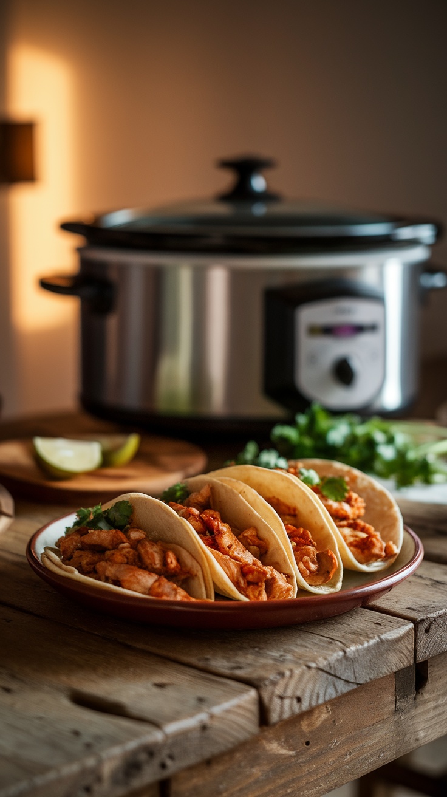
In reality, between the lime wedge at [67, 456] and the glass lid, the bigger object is the glass lid.
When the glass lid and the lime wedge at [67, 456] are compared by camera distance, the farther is the glass lid.
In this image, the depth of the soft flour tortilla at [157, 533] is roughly 1.0 meters.
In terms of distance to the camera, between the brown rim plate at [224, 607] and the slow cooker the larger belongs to the slow cooker.
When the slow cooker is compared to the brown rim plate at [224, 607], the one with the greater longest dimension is the slow cooker.
